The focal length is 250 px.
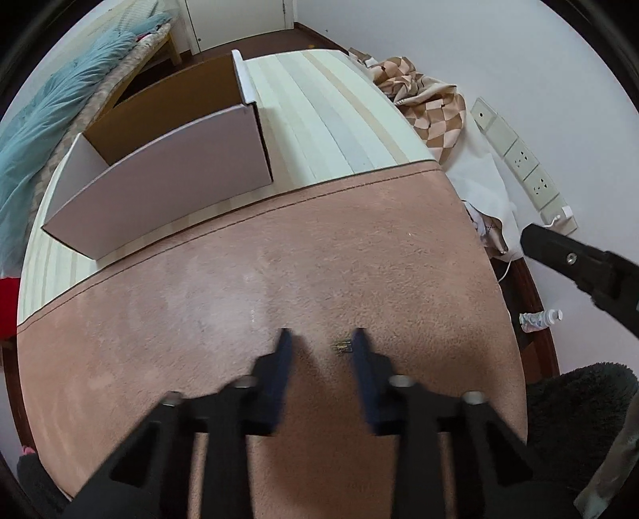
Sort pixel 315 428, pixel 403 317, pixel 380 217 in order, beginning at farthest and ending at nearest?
pixel 380 217, pixel 403 317, pixel 315 428

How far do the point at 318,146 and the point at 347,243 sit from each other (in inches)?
3.57

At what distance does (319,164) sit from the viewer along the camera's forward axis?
0.571ft

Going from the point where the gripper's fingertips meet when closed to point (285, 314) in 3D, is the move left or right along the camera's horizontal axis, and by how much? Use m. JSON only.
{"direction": "left", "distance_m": 0.020}

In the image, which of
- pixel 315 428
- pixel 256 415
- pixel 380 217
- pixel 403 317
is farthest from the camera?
pixel 380 217

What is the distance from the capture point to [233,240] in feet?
0.502

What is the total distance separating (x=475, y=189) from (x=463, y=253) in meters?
0.441

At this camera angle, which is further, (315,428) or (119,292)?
(119,292)

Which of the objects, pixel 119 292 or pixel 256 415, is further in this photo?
pixel 119 292

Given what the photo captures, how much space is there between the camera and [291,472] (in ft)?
0.344

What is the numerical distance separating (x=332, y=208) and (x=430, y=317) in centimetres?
9.4

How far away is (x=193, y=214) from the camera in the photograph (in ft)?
0.528

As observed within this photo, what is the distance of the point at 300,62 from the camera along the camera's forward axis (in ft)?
0.811

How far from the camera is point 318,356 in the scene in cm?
12.9

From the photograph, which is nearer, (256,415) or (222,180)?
(256,415)

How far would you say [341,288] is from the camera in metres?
0.142

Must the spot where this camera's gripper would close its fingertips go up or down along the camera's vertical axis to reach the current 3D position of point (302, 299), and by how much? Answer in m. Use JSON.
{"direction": "up", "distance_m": 0.018}

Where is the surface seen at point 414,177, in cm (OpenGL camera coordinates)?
(7.2, 7.3, -17.1)

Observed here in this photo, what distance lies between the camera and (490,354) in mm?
126

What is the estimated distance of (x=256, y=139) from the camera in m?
0.125

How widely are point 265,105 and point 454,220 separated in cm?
21.1

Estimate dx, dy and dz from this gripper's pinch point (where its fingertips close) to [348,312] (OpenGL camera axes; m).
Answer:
(0.016, 0.011, -0.007)

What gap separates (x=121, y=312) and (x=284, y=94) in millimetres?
258

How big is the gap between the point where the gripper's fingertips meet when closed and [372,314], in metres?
0.031

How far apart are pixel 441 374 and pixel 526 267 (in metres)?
0.659

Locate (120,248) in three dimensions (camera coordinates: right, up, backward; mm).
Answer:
(-168, 19, -153)

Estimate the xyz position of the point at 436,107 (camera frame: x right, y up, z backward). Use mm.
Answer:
(313, 441, -501)
